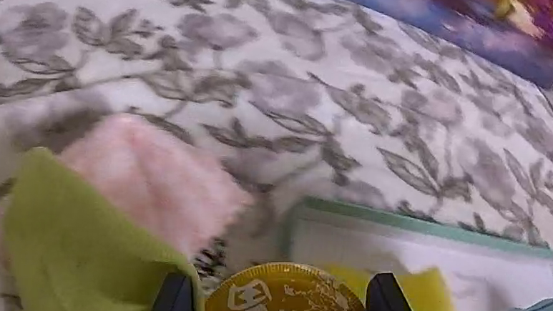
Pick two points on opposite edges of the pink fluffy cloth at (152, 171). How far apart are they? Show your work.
Actual span ≈ 8.7 cm
Opposite edges: (95, 125), (224, 230)
Apparent span = sqrt((224 - 95)^2 + (230 - 125)^2) = 166 px
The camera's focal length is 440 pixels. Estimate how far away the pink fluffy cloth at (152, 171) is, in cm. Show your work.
Distance = focal length * actual span / apparent span = 440 * 8.7 / 166 = 23.1 cm
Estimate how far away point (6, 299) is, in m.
0.21
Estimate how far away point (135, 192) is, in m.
0.21
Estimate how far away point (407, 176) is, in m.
0.35
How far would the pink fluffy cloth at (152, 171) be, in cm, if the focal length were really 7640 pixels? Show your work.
Distance = focal length * actual span / apparent span = 7640 * 8.7 / 166 = 400.4 cm
